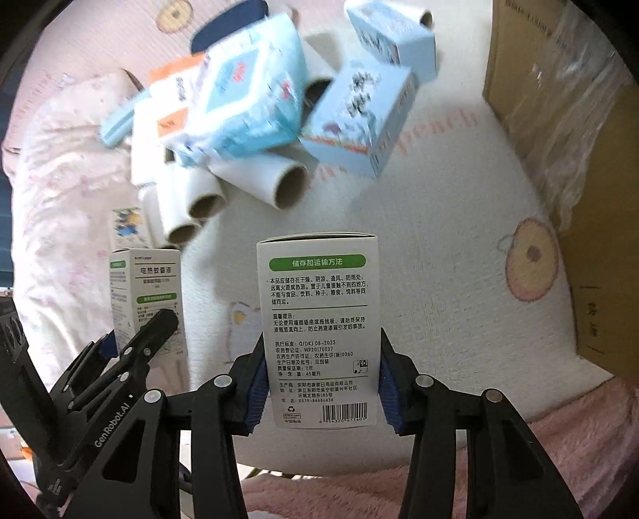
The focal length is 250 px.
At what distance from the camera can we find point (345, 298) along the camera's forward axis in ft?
0.32

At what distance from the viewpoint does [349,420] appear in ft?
0.33

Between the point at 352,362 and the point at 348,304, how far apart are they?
1.02 inches

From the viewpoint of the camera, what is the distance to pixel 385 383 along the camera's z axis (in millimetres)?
94

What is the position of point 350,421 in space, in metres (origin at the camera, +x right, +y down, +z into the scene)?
(0.015, 0.073, 0.100)

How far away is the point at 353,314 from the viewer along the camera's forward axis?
0.10m

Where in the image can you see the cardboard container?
(579, 119)

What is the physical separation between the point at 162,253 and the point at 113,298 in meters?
0.07

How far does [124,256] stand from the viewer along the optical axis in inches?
6.08

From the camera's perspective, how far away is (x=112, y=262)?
0.525 ft

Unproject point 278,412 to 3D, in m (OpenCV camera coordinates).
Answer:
(-0.020, 0.068, 0.102)

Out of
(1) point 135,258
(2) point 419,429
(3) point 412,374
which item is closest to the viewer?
(2) point 419,429

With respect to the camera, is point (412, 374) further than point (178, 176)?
No

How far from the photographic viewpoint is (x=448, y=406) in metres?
0.06

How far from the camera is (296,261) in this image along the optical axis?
3.80 inches

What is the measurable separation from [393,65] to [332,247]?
0.582 ft

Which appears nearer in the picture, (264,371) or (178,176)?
(264,371)

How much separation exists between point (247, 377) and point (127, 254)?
0.15 metres

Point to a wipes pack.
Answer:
(247, 88)
